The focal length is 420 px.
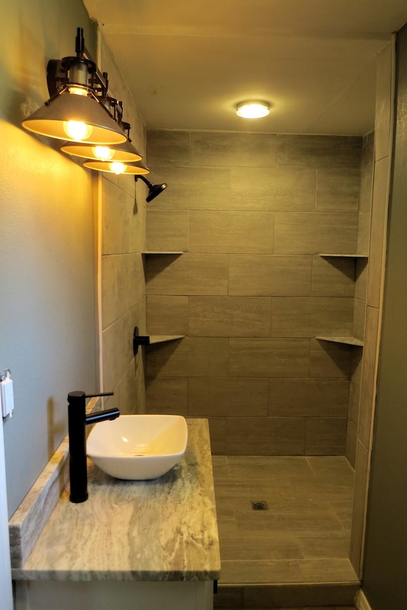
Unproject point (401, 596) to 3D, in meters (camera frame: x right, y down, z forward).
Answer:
(0.72, 1.07, 1.55)

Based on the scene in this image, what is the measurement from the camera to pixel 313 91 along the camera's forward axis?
2.20 meters

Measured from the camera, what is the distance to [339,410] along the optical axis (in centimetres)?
324

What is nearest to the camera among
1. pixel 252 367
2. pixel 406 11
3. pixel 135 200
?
pixel 406 11

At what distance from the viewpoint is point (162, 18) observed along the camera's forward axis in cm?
153

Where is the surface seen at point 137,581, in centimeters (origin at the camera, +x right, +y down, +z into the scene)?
(-16, 67, 103)

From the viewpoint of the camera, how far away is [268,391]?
322 centimetres

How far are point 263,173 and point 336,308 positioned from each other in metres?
1.12

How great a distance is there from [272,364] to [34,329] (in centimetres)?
233

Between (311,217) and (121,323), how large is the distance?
1.67m

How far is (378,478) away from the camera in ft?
5.78

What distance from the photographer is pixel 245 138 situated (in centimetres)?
301

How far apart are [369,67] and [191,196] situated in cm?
144

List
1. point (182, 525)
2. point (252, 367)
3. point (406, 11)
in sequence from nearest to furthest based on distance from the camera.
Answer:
point (182, 525), point (406, 11), point (252, 367)

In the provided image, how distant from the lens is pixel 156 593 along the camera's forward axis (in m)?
1.06

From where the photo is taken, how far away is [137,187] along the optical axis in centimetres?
257

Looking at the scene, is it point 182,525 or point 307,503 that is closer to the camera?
point 182,525

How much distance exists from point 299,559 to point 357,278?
6.16 ft

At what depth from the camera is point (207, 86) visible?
84.4 inches

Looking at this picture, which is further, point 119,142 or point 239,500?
point 239,500

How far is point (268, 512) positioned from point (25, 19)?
2.59m

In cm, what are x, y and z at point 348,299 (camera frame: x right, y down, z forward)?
(108, -4, 315)

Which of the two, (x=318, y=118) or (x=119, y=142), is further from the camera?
(x=318, y=118)
